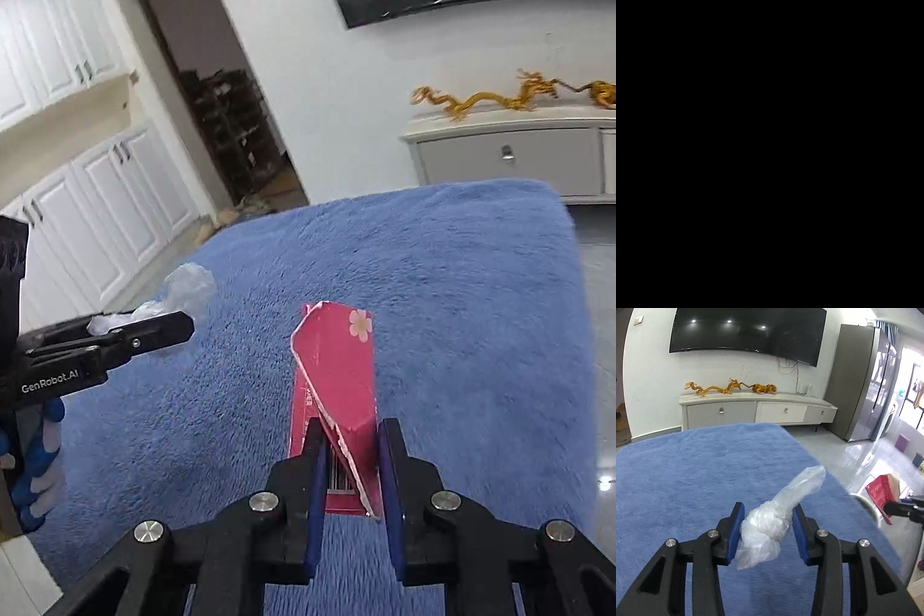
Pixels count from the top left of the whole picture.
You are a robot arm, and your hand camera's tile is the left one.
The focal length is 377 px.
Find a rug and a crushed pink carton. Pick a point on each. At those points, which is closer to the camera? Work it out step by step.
Rug: at (449, 306), depth ≈ 30.2 cm
Crushed pink carton: at (336, 374), depth ≈ 12.9 cm
Compare the depths: 12.9 < 30.2
Answer: crushed pink carton
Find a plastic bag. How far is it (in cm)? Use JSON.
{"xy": [188, 286], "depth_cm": 22.0}
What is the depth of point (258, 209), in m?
2.129
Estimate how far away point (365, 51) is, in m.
1.116
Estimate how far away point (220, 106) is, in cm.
244.5
